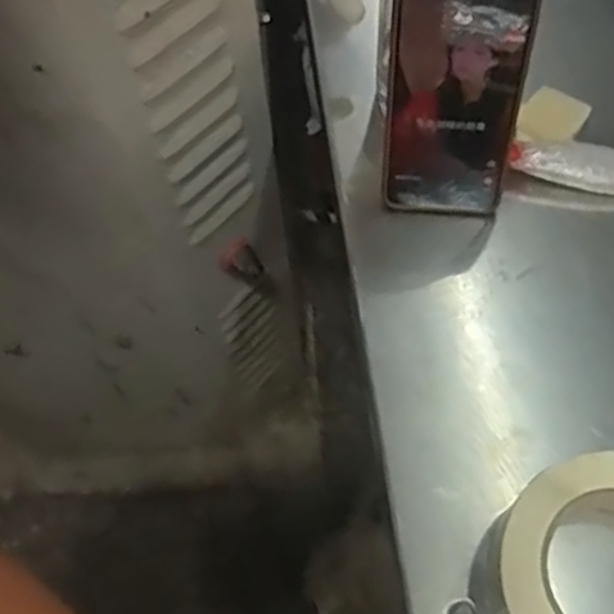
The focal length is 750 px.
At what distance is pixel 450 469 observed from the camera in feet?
1.37

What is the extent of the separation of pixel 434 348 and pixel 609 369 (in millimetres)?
108

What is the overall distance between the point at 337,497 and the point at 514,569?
696 millimetres

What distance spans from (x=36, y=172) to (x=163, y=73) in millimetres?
115

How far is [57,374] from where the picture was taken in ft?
2.83

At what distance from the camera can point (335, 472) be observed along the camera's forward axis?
104.5cm

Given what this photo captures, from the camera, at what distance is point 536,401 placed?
433 millimetres

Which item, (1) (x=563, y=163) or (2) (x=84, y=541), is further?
(2) (x=84, y=541)

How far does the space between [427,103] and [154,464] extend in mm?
803

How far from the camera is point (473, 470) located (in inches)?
16.44

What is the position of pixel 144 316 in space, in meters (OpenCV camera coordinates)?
(-0.154, 0.012, 0.757)

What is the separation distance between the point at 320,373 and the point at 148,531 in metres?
0.34

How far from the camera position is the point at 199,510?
1079 mm

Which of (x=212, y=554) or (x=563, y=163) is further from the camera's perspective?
(x=212, y=554)

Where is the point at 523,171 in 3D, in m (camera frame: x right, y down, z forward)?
(0.144, -0.089, 0.489)

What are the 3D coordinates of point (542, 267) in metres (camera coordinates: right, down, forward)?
(0.153, -0.025, 0.472)

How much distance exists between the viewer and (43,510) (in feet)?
3.58

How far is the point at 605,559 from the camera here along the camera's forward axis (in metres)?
0.39

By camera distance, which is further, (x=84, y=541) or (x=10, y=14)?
(x=84, y=541)

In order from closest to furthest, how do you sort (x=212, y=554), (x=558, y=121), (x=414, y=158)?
(x=414, y=158) < (x=558, y=121) < (x=212, y=554)

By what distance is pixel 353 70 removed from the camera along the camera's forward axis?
69.6 cm

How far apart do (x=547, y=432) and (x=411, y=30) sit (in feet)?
0.78

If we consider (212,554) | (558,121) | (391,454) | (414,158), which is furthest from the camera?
(212,554)
